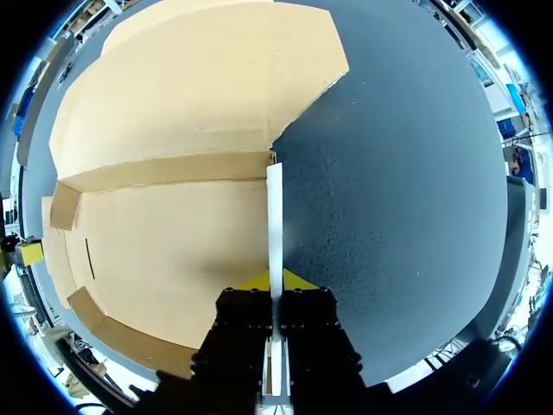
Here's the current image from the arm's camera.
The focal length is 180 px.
Prompt: What is the depth value of the spot at pixel (191, 62)? I need it in mm. Digits only.
Response: 101

Prompt: distance from camera to the spot at pixel (171, 85)? I need it in mm. Digits only.
Response: 101

Prompt: What's the depth to the spot at pixel (282, 75)? I need it in mm. Digits only.
Response: 102

Prompt: What's the range from the camera to the spot at pixel (163, 338)? I need it in mm. Digits only.
Response: 102

Prompt: what is distance between the spot at pixel (163, 338) and the spot at pixel (282, 75)
I need it in mm. Digits only.
Response: 227

Prompt: Camera-to-spot at pixel (347, 106) range? I need it in mm. Digits only.
Response: 105

Prompt: If I'm looking through this camera, how far away is the spot at pixel (359, 186)? I need it in mm. Digits only.
Response: 107

Prompt: Distance of the spot at pixel (208, 303) from the lens? I need it in mm. Digits only.
Response: 104

